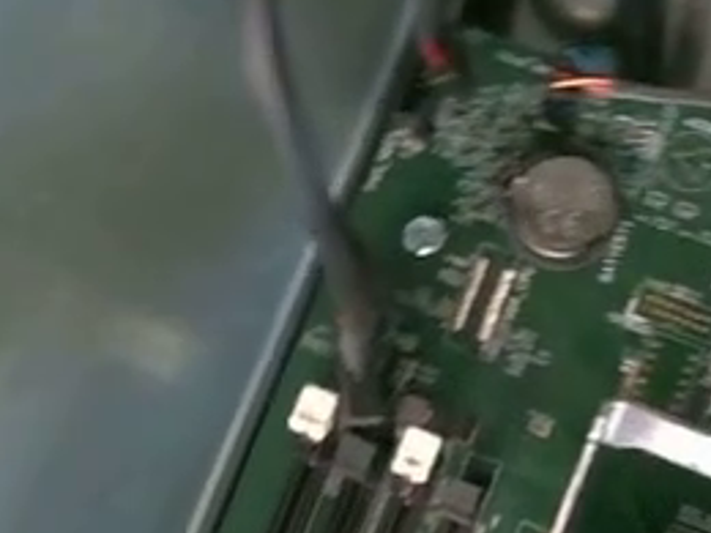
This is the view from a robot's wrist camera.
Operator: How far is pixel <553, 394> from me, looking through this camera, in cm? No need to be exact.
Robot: 21
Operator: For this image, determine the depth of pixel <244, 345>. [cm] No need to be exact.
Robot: 20
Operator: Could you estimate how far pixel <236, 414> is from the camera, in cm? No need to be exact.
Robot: 21
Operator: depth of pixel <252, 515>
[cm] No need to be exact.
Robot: 21
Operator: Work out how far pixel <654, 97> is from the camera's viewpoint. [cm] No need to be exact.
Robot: 19
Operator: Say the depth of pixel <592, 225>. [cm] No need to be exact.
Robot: 21
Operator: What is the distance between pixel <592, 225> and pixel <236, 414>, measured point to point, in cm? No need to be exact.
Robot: 8
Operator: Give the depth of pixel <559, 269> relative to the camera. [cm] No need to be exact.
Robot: 21
